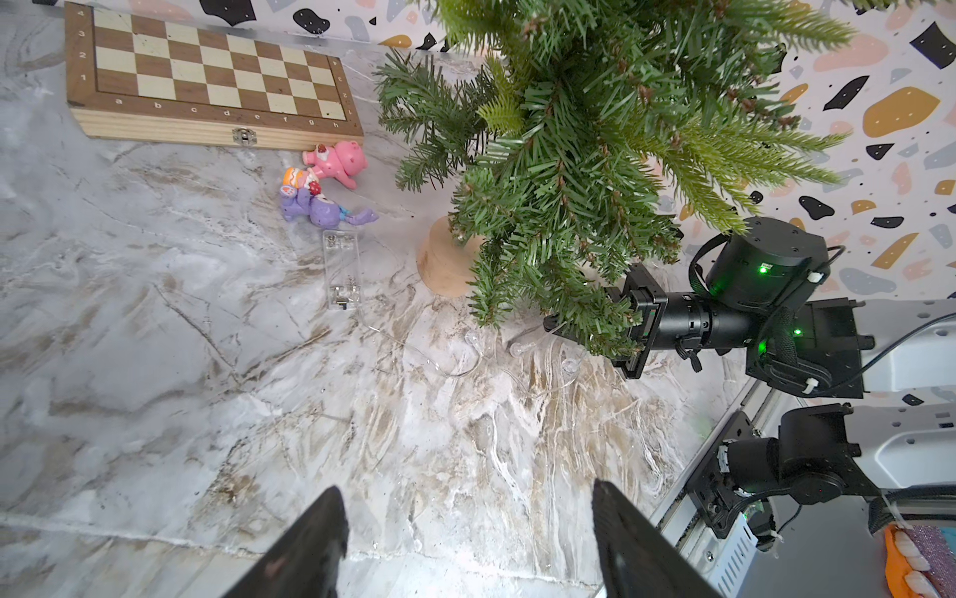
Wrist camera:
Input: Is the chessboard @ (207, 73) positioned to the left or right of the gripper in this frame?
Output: left
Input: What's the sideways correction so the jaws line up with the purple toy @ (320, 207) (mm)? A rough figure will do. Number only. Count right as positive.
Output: -152
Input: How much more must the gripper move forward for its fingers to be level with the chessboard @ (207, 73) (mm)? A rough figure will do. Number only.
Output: 337
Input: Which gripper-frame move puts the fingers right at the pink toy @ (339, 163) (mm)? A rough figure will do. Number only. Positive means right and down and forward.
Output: [-148, -57, +340]
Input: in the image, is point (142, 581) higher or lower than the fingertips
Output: lower
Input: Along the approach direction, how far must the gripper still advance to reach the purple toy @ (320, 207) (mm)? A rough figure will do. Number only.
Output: 280
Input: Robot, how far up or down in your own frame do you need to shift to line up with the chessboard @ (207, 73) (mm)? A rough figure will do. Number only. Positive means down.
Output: -136
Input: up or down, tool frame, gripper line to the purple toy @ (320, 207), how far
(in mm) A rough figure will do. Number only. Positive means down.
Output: -24
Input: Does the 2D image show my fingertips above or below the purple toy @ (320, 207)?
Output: below
